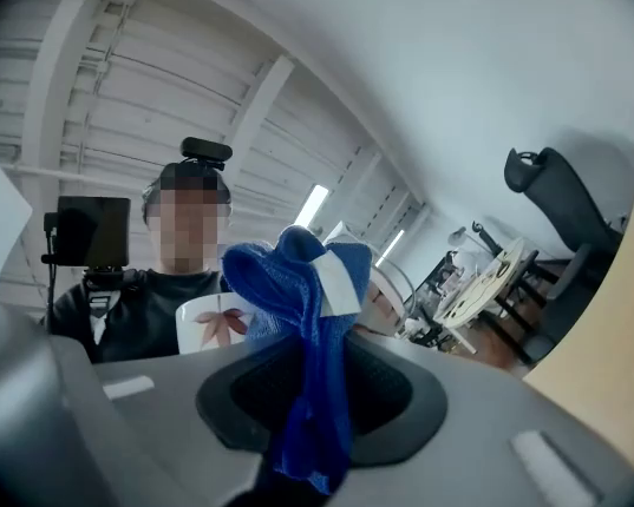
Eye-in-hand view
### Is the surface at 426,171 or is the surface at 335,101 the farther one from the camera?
the surface at 426,171

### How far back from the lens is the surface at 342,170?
2.4m

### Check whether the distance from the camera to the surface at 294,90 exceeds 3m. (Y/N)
N

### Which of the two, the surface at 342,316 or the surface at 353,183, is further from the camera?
the surface at 353,183

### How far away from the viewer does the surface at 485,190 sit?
1.3m

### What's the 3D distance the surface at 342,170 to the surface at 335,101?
1.0m

